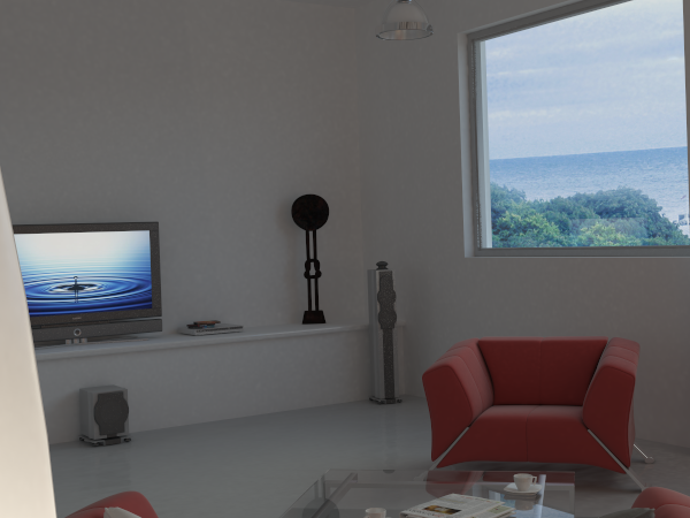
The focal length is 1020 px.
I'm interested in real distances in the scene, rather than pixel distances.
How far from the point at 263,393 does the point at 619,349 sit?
132 inches

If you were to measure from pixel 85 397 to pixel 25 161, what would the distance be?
1.89 m

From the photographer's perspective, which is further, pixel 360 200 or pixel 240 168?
pixel 360 200

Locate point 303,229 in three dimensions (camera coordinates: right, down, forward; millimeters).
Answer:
(-372, -262, 9114)

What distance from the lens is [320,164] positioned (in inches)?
363

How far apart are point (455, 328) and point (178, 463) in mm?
2751

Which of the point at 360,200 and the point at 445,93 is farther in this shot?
the point at 360,200

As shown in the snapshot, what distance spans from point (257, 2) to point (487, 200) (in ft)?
8.85

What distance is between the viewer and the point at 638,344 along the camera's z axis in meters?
6.12

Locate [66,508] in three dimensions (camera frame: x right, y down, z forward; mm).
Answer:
(-1490, 1331, 5529)

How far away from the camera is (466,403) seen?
5581 mm

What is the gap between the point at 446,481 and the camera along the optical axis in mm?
4551

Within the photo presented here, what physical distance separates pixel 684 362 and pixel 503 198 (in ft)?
7.02

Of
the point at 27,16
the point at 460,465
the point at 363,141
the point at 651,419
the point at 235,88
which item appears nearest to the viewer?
the point at 460,465

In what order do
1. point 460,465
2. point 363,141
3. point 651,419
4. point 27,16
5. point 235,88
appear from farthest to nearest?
point 363,141
point 235,88
point 27,16
point 651,419
point 460,465

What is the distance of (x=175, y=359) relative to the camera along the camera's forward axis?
783 cm

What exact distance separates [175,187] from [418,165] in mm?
2041

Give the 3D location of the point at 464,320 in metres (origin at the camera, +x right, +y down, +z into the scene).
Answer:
(0.96, 0.50, 8.22)

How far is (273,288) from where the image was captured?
29.4ft

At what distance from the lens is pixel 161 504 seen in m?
5.52

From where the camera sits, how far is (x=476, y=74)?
26.8ft

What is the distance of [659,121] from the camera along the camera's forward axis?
21.7ft

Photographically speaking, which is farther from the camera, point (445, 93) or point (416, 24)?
point (445, 93)
